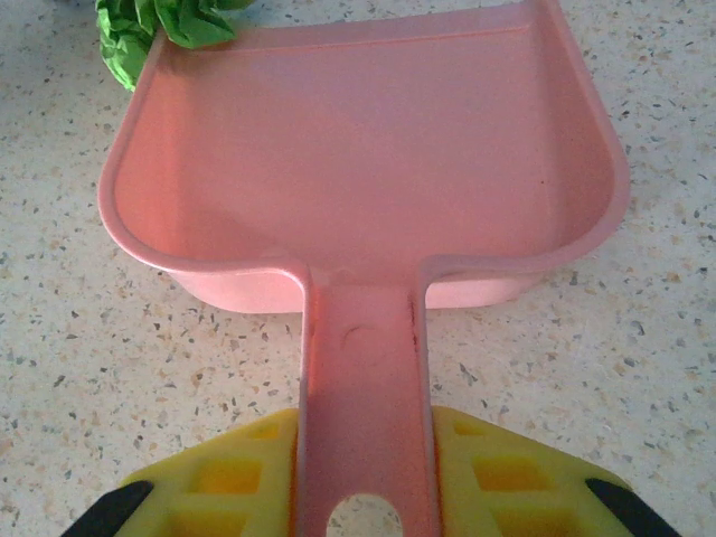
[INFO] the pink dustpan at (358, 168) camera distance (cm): 15
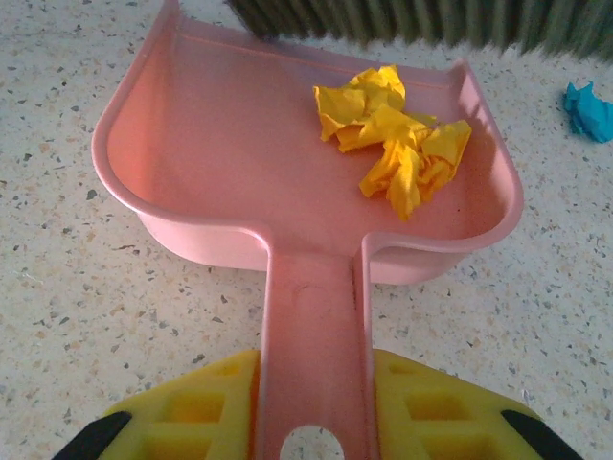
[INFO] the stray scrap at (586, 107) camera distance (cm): 20
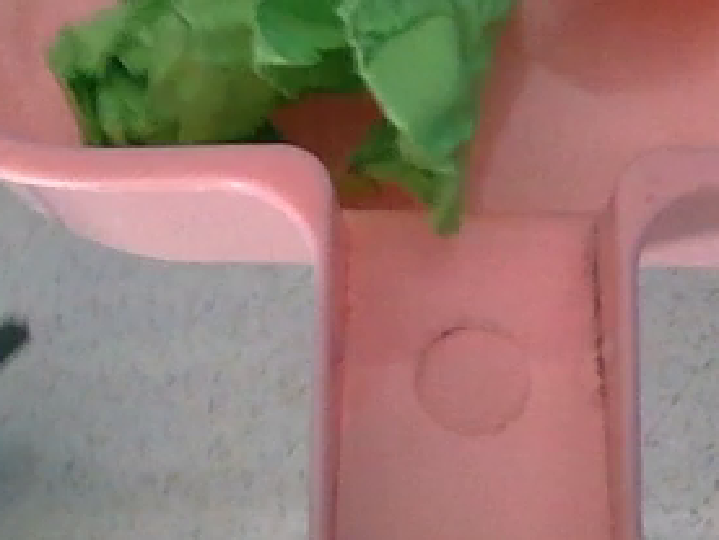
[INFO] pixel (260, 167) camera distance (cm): 9
